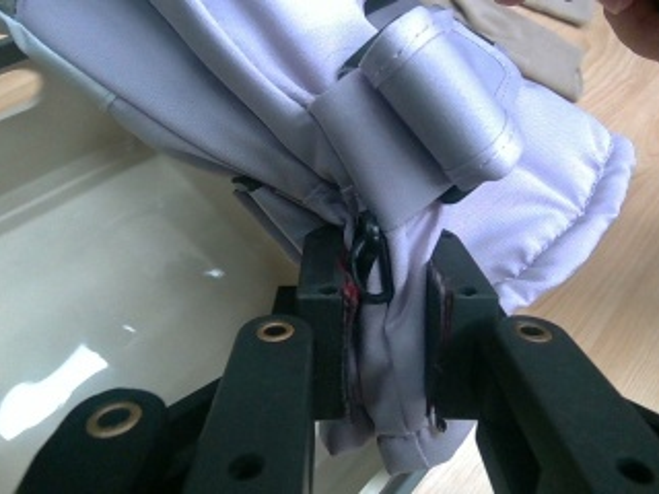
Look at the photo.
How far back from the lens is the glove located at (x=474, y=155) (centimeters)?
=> approx. 7.7 centimeters
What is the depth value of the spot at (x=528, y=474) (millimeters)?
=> approx. 62 millimeters
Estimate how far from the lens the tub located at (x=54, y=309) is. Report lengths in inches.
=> approx. 9.5 inches
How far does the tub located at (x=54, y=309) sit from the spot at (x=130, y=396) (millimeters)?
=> approx. 218 millimeters
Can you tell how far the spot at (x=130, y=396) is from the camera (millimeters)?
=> approx. 62 millimeters
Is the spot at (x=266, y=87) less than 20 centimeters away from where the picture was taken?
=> yep
